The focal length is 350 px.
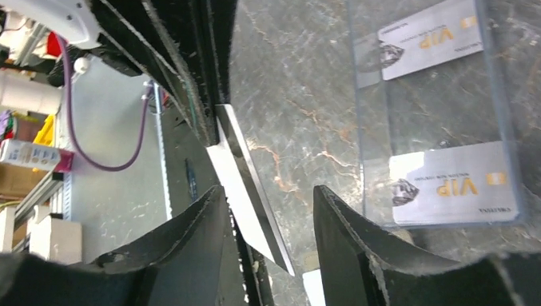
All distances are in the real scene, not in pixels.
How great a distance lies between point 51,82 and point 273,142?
32.49 inches

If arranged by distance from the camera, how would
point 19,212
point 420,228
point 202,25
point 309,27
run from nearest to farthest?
point 202,25
point 420,228
point 309,27
point 19,212

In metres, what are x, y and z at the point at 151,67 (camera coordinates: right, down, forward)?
(-0.055, -0.040, 0.160)

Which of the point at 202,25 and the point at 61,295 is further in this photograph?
the point at 202,25

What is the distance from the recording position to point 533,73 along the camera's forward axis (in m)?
0.248

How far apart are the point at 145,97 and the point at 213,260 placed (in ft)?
1.845

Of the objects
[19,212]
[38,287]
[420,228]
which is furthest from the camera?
[19,212]

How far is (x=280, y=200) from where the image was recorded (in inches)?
14.91

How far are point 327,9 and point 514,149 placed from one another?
9.44 inches

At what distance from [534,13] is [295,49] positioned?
0.749ft

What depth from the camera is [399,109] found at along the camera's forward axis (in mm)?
309

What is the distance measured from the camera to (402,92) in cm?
31.1

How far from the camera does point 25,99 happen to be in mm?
867

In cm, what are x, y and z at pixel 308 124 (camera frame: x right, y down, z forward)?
(4.2, -3.1, 37.4)

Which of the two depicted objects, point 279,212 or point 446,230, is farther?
point 279,212

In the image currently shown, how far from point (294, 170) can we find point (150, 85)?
36.3 cm

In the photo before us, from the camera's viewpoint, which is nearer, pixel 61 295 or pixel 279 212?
pixel 61 295

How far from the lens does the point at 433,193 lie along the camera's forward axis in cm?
27.7

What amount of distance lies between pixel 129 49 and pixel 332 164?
0.234 metres

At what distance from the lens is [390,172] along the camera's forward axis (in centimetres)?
30.4

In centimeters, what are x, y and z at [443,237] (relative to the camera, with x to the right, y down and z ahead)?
(13.5, 6.6, 26.6)

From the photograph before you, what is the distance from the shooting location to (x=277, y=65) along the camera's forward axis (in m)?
0.422

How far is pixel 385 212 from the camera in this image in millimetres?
300
